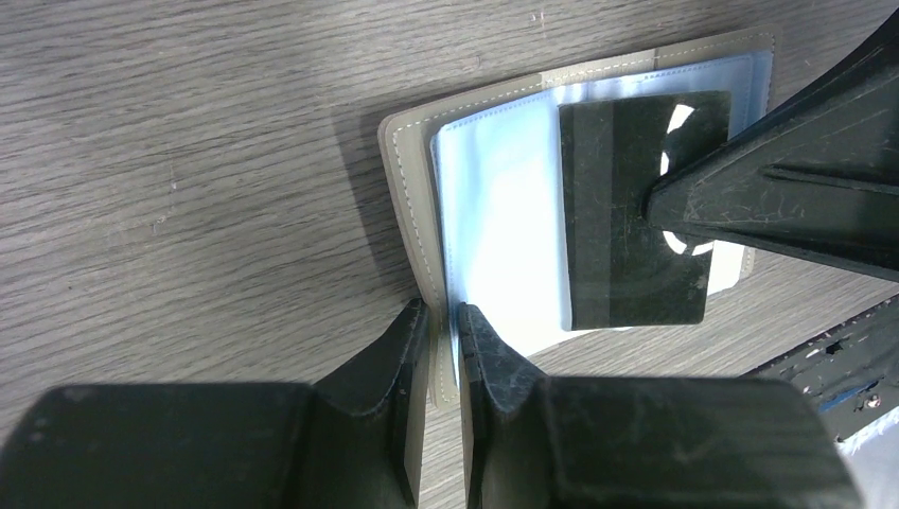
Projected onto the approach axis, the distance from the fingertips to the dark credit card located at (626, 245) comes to 1.1 inches.
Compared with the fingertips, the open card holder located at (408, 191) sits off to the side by 0.4 inches to the left.
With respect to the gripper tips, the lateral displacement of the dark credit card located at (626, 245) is 2.7 inches to the right.
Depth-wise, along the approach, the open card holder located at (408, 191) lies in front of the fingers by 0.8 inches.
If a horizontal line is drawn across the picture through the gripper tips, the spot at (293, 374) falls below it.
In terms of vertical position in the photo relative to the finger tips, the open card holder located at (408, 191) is further up.
